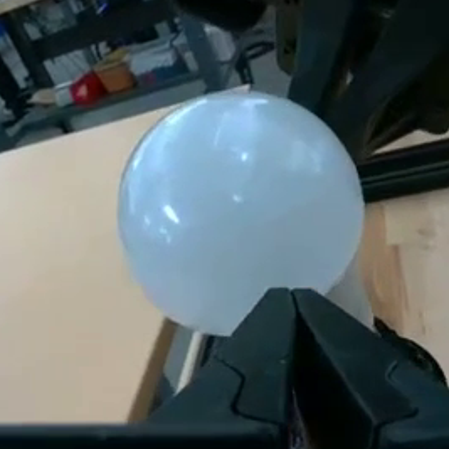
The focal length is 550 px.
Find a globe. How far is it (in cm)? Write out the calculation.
Location: (237, 212)
Edges: (118, 226), (363, 199)
Span in pixels = √((363 - 118)² + (226 - 199)²) = 246 px
Real span ≈ 6.1 cm
Distance = focal length · real span / span in pixels = 550 · 6.1 / 246 = 13.6 cm
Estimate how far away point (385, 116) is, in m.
0.18
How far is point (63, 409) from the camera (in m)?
0.49
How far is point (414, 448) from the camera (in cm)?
5.1
